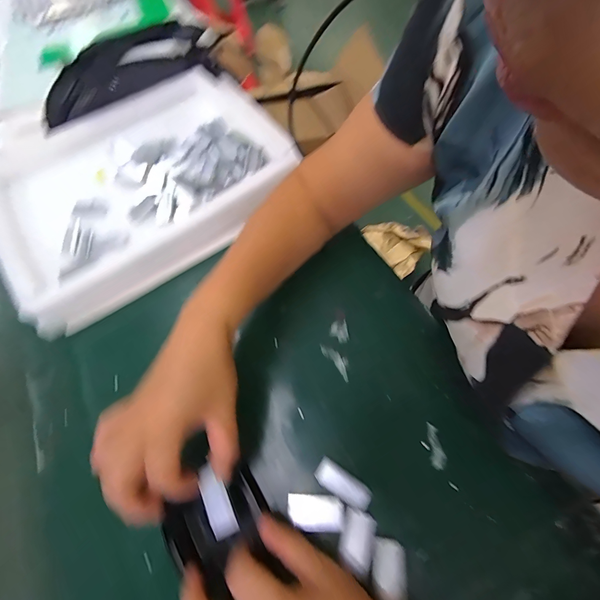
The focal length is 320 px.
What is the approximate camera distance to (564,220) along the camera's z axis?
0.529 feet

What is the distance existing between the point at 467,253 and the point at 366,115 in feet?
0.465

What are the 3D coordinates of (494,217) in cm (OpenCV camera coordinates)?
(11.3, -4.8, 18.9)

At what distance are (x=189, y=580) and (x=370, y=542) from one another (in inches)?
5.28

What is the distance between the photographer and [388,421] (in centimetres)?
29.9

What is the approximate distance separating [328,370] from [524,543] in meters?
0.202

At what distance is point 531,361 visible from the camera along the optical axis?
0.196 m

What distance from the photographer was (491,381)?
0.228m

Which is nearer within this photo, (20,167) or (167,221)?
(167,221)

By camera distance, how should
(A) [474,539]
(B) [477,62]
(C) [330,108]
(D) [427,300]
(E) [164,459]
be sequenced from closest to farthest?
1. (B) [477,62]
2. (E) [164,459]
3. (A) [474,539]
4. (D) [427,300]
5. (C) [330,108]

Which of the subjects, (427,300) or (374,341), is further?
(427,300)

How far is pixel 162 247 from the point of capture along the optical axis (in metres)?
0.374

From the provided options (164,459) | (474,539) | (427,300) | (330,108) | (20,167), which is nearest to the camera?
(164,459)

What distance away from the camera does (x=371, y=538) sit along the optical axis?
253mm

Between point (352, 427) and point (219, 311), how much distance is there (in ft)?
0.529

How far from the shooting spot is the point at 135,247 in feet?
1.253

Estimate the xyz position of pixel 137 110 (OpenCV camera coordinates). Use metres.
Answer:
(-0.251, -0.292, 0.500)

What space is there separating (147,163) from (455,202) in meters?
0.422

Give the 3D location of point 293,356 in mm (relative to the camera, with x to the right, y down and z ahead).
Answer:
(-6, 58, 335)

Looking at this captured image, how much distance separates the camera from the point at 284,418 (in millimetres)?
305

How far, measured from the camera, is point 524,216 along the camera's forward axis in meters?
0.174

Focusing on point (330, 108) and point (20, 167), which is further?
point (330, 108)

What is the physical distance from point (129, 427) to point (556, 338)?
0.277 meters
